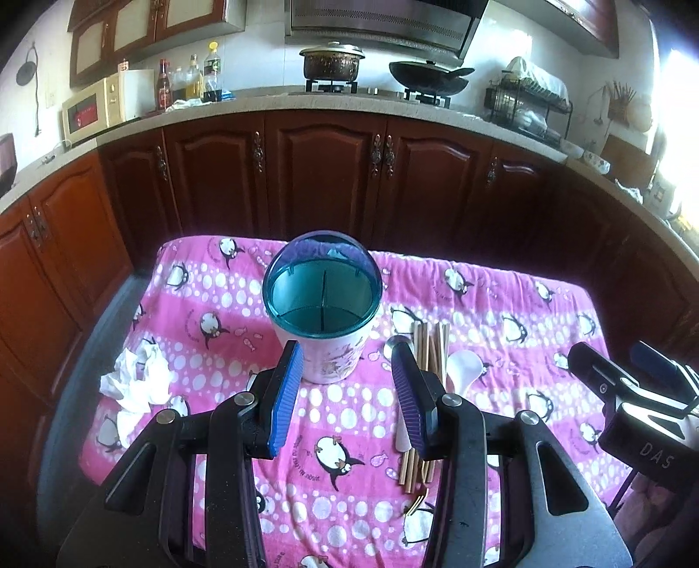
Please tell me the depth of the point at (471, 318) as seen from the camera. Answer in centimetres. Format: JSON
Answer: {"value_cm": 40.0}
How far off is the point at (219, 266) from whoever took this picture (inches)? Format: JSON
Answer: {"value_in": 16.1}
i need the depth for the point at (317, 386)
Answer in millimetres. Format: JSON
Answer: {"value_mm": 310}
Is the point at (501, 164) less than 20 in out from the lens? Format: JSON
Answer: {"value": false}
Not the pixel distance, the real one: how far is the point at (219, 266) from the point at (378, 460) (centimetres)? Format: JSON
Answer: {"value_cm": 36.7}
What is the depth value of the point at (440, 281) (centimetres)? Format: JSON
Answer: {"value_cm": 41.1}
